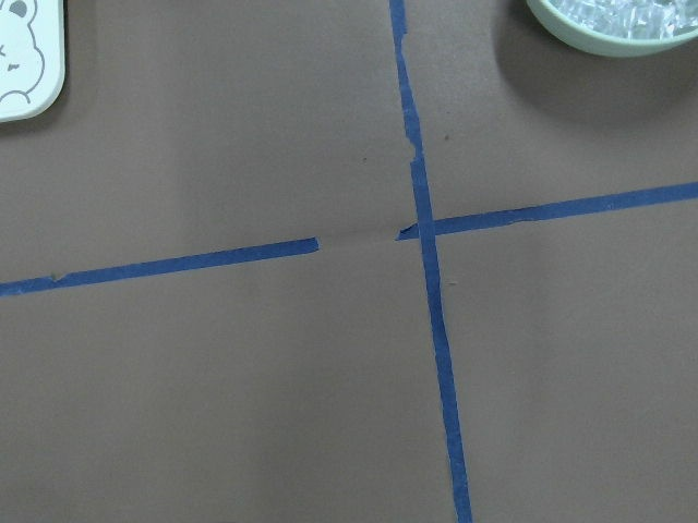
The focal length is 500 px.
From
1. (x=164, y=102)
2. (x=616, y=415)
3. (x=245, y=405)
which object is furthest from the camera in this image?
(x=164, y=102)

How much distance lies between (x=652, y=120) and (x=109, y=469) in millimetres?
424

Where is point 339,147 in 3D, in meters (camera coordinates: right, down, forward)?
(-0.007, -0.076, 0.339)

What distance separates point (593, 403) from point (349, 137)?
228 mm

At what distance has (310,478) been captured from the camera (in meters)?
0.328

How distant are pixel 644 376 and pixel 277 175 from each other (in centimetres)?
26.4

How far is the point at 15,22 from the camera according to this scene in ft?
1.236

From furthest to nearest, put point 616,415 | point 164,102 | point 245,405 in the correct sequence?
point 164,102
point 245,405
point 616,415

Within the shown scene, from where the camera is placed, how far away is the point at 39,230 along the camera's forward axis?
36.6 cm

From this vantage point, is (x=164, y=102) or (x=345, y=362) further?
(x=164, y=102)

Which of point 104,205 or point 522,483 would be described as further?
point 104,205

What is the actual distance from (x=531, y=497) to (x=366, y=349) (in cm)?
13.4

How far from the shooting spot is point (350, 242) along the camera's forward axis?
13.15 inches

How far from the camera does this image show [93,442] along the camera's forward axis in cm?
35.0

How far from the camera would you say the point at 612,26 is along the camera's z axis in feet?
0.946

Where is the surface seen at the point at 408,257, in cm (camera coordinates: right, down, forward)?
(3.8, -0.1, 32.8)

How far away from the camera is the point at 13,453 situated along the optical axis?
0.358 m

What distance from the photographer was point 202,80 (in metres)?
0.356

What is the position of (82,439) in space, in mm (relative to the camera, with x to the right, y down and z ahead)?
(-187, 126, 352)

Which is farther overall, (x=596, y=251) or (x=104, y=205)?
(x=104, y=205)

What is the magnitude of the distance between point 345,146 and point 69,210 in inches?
8.08

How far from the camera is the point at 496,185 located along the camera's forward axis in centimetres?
32.3

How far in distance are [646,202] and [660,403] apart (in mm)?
122
